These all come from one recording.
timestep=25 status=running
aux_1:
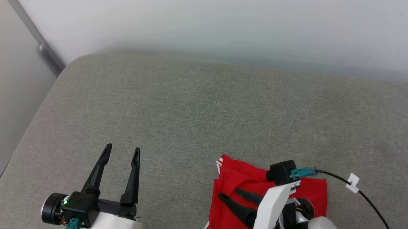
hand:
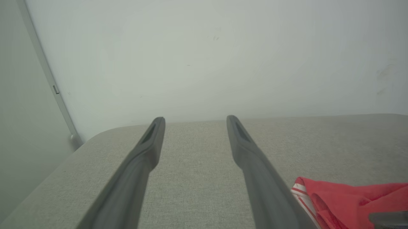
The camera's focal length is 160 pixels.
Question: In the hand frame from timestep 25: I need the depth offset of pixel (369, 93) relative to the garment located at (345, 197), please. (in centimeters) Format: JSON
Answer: {"result_cm": 47.3}

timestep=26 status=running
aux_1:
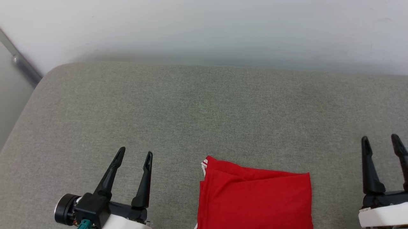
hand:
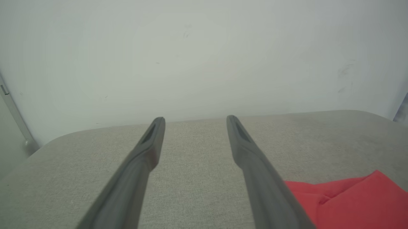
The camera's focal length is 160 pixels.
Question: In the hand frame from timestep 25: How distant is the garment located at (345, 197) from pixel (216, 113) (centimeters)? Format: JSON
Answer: {"result_cm": 51.9}

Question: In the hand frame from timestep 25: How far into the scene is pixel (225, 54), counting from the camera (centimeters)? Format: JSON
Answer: {"result_cm": 59.2}

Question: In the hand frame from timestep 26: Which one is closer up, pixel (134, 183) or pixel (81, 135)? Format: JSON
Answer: {"result": "pixel (134, 183)"}

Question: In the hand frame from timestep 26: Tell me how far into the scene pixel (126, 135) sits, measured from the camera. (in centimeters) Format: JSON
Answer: {"result_cm": 41.6}

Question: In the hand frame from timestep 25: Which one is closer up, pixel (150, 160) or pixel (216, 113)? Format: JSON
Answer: {"result": "pixel (150, 160)"}

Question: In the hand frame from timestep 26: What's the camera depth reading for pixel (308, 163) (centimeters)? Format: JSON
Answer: {"result_cm": 29.8}

